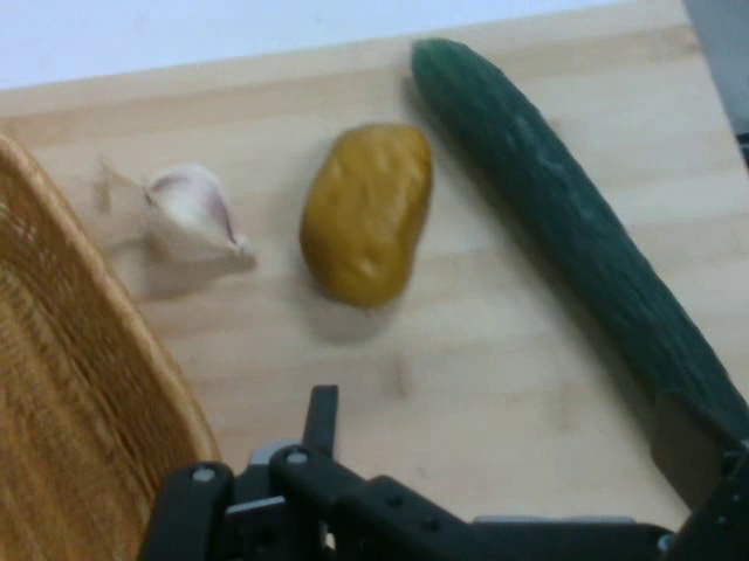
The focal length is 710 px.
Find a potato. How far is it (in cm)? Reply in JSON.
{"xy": [368, 201], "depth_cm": 32.2}
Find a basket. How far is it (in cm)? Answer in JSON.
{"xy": [100, 411], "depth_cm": 33.2}
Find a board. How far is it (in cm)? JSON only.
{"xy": [487, 394], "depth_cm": 33.9}
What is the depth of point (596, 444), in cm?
32.9
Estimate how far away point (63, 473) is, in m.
0.33
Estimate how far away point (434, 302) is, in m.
0.36
